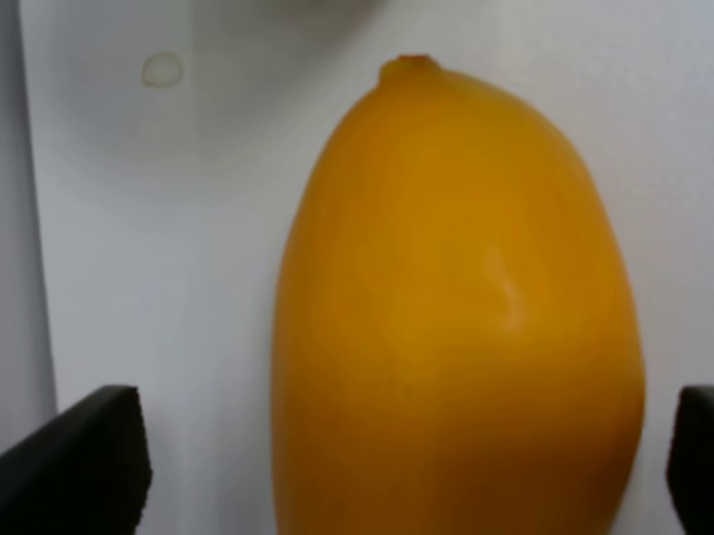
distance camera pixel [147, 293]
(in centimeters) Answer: 14.7
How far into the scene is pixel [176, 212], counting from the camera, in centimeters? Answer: 14.6
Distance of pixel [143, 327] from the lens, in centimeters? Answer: 14.7
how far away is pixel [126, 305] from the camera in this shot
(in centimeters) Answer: 14.8
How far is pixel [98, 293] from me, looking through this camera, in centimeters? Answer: 14.9
